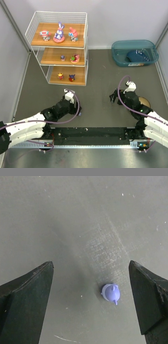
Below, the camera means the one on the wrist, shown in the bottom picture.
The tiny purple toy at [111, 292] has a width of 2cm.
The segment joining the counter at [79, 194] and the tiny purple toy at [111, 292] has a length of 12cm.
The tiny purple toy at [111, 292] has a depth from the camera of 18cm.
